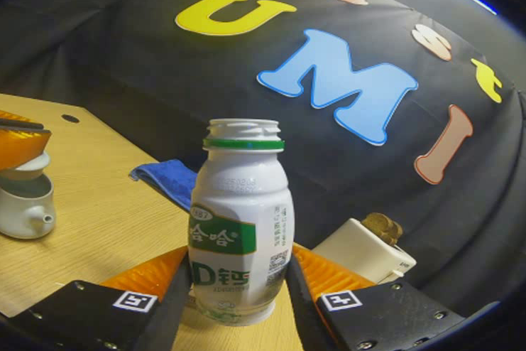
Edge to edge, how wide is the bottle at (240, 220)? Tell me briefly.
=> roughly 2.0 inches
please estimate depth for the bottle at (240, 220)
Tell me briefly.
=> 3.8 inches from the camera.
